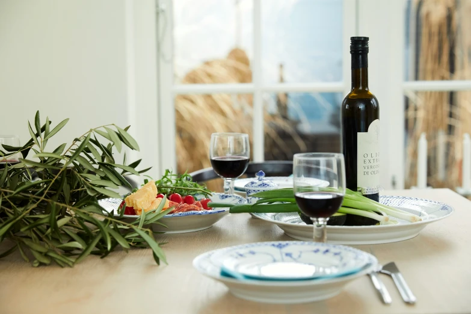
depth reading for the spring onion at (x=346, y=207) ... 1.3 m.
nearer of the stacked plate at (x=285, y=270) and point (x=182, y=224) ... The stacked plate at (x=285, y=270).
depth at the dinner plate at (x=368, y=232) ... 1.3 m.
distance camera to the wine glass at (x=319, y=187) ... 1.2 m.
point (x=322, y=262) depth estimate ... 1.1 m.
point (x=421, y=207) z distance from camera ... 1.5 m.
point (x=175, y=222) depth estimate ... 1.4 m.
